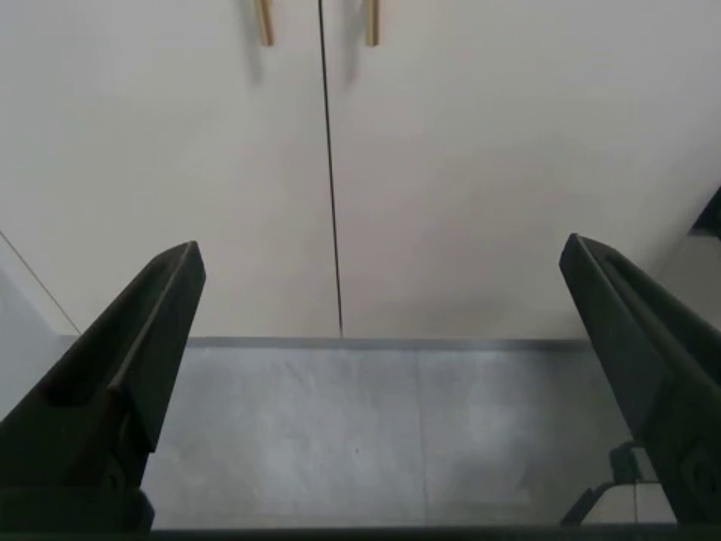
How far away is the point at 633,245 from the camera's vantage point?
51.1cm

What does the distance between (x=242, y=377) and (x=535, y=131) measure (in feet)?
1.787

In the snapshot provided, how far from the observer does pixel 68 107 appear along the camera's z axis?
1.307ft

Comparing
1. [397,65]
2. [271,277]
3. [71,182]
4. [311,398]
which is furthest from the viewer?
[311,398]

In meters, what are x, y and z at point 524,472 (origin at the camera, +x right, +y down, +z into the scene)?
(0.225, 0.277, 0.673)

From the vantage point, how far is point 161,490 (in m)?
0.661

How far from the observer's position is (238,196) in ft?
1.517

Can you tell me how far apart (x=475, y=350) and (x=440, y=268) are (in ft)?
0.993

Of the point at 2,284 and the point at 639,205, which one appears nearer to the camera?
the point at 639,205

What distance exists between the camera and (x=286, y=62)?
36.9 centimetres

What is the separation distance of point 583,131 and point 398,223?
0.587 ft

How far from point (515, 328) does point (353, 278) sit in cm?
22.0

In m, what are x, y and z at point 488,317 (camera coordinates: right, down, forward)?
(0.155, 0.057, 0.596)

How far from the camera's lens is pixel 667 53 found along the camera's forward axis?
0.366m

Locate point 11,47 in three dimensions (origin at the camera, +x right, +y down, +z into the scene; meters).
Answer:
(-0.263, -0.168, 0.362)

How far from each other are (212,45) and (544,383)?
25.25 inches

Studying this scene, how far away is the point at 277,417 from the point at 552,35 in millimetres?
584

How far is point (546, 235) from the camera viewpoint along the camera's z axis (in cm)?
49.8

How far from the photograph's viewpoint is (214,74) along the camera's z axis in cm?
37.6

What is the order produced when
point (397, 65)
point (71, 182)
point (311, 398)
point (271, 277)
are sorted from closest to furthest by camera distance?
point (397, 65) → point (71, 182) → point (271, 277) → point (311, 398)

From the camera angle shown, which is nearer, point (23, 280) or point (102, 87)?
point (102, 87)

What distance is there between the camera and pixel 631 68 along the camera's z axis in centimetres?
37.4
